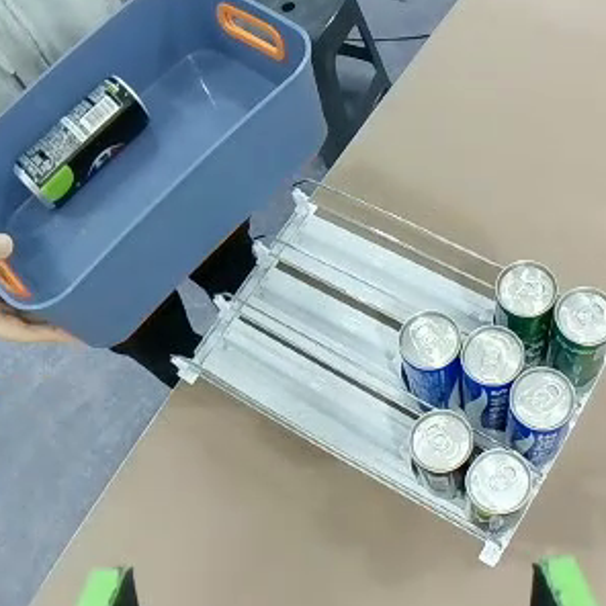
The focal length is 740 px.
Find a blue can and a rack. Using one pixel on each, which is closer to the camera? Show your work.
Blue can: at (541, 414), depth ≈ 55.1 cm
Rack: at (299, 347), depth ≈ 75.6 cm
Depths: 55.1 < 75.6
Answer: blue can
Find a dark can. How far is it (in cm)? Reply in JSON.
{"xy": [586, 312], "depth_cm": 57.3}
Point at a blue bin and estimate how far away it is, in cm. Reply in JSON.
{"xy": [218, 66], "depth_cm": 64.6}
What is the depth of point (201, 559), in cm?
69.9
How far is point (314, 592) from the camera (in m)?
0.668
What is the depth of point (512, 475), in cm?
55.4
